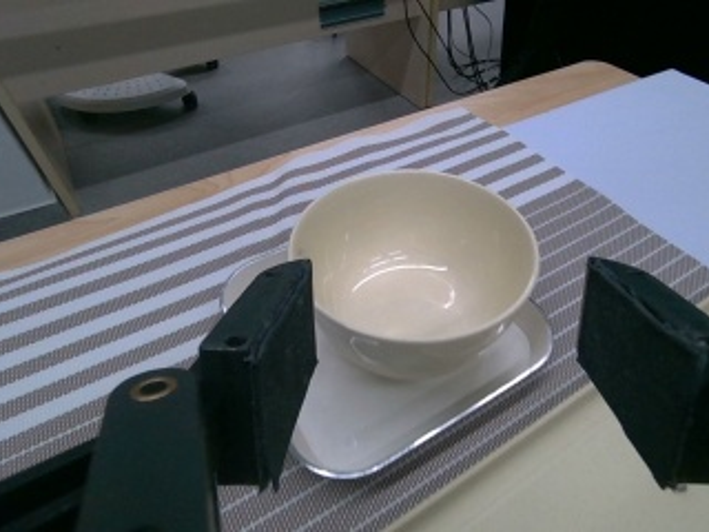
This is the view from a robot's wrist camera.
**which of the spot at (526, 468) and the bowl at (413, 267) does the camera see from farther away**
the bowl at (413, 267)

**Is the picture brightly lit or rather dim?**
It is rather dim, with a soft indoor light and a bright reflection inside the glossy cream surface.

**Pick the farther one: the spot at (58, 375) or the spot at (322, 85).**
the spot at (322, 85)

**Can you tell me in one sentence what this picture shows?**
A cream-coloured bowl sits on a white tray with a shiny rim, on a striped mat on a table, with dark gripper jaws on either side in the foreground.

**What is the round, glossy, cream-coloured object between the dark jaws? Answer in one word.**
Bowl

